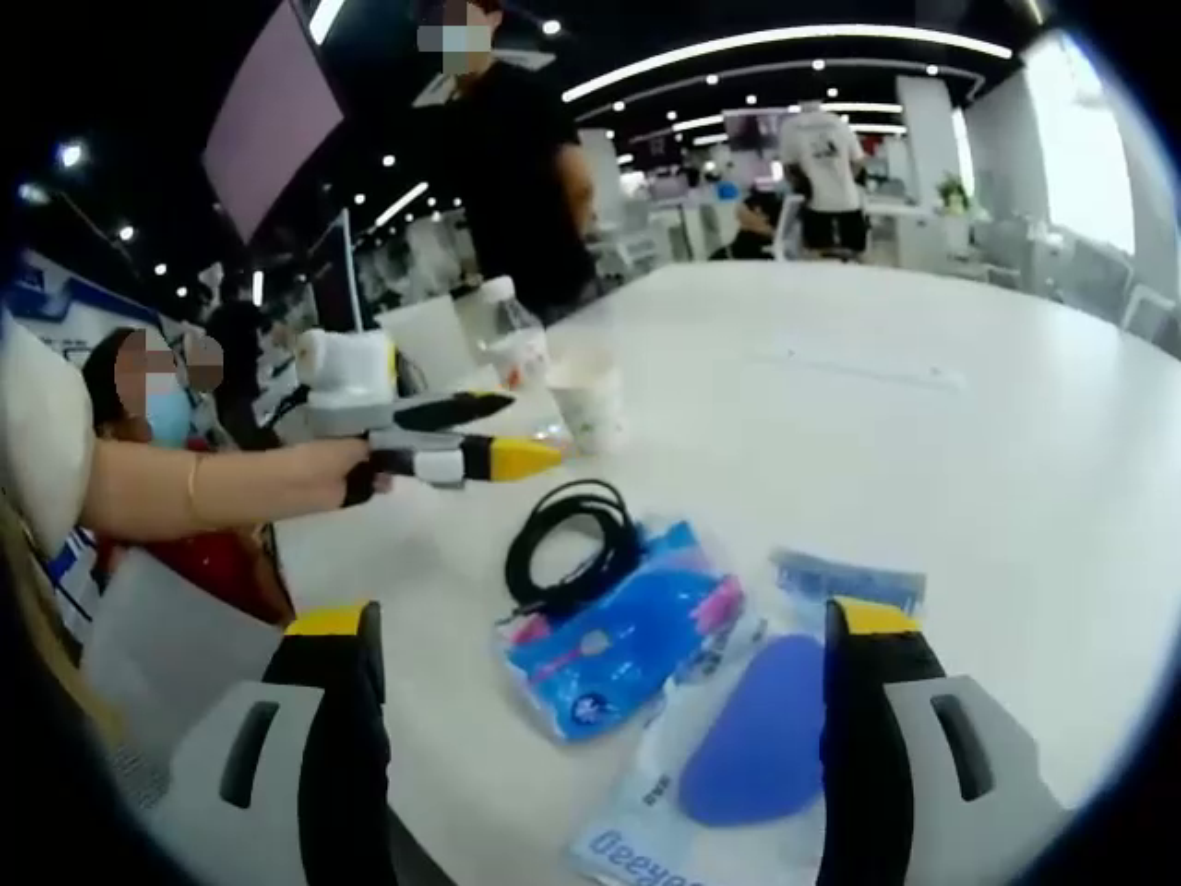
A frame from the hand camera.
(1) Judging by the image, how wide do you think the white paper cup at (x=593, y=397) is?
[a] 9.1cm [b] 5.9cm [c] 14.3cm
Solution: b
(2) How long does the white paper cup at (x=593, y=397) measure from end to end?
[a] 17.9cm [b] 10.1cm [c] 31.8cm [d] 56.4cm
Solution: b
